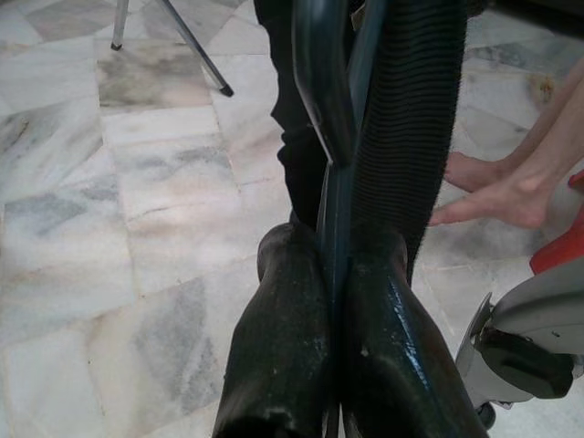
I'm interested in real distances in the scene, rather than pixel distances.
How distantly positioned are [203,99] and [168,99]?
3.94 inches

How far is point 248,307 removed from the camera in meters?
0.069

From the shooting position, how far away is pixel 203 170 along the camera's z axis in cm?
92.9

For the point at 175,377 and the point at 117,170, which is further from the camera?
the point at 117,170

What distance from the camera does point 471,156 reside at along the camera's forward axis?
3.216ft

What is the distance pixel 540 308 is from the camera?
311 mm

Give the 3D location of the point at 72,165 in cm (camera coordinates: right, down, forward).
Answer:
(-57.2, -15.0, 93.2)

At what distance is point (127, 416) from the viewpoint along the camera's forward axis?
655 millimetres

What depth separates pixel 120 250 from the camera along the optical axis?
2.684ft

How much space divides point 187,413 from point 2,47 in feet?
4.177

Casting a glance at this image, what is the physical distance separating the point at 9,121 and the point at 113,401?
0.831 m

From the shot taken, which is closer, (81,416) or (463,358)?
(463,358)

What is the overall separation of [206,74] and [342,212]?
115.8 cm

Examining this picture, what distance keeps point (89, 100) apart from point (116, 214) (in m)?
0.416

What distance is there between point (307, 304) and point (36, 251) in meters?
0.954

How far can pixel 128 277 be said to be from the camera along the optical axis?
0.786 meters

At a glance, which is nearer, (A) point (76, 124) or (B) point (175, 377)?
(B) point (175, 377)

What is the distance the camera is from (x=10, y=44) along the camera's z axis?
1.173m

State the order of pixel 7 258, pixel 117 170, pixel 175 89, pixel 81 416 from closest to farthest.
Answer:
pixel 81 416 < pixel 7 258 < pixel 117 170 < pixel 175 89

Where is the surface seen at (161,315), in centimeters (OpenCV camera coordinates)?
(-27.5, 18.4, 74.6)

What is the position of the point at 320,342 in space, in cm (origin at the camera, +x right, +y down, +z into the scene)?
(0.4, 1.9, 5.9)

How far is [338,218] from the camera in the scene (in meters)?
0.073

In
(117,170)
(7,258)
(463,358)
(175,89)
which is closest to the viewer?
(463,358)
